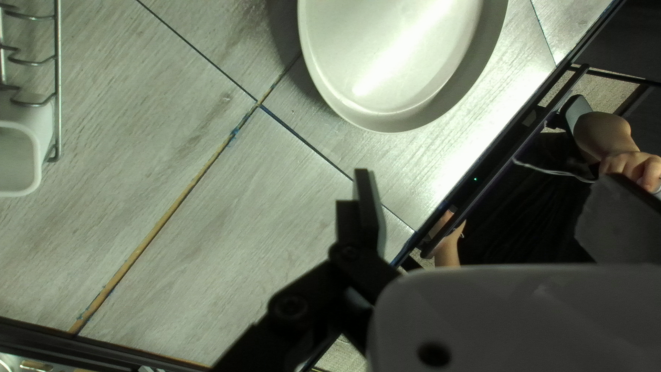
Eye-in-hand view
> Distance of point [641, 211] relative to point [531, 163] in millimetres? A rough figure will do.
approx 907 millimetres
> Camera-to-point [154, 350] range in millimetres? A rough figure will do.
The camera is 426 millimetres from point [154, 350].
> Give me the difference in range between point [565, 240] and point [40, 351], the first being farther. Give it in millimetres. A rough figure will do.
Point [565, 240] is 484 millimetres farther back.
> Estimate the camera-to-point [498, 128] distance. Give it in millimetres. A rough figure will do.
Somewhere near 528 millimetres.
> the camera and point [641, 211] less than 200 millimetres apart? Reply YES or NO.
YES
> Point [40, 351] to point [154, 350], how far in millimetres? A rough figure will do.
Looks like 109 millimetres.
